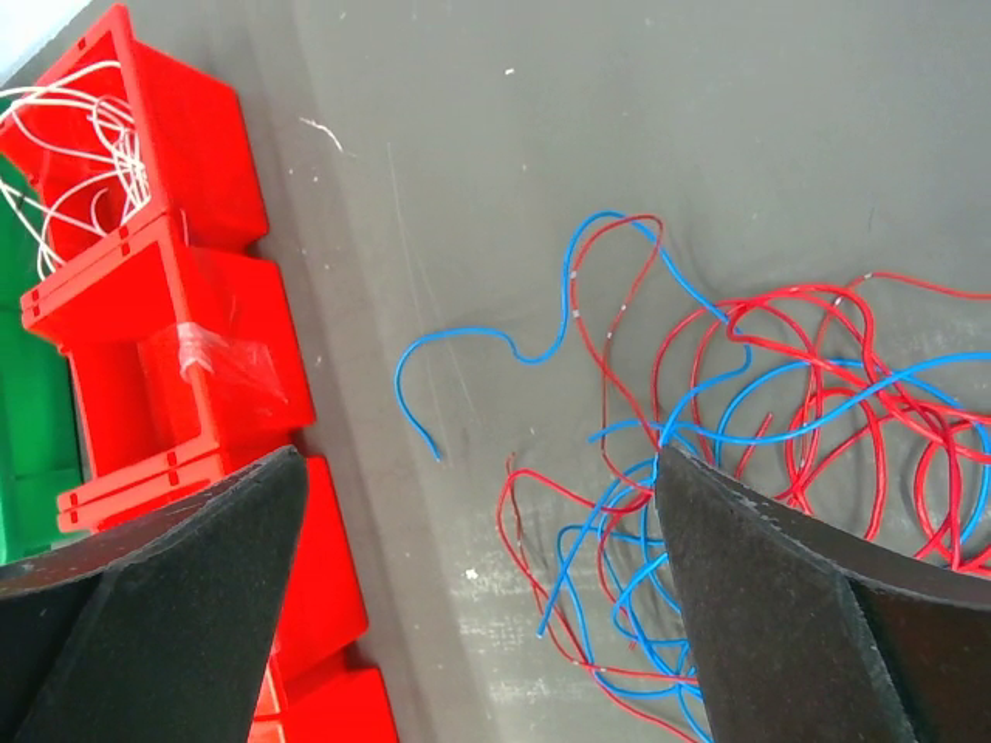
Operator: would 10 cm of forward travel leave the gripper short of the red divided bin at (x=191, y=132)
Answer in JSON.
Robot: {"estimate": true}
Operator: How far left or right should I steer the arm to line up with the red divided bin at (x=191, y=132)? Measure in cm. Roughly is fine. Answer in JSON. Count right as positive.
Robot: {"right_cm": -17}
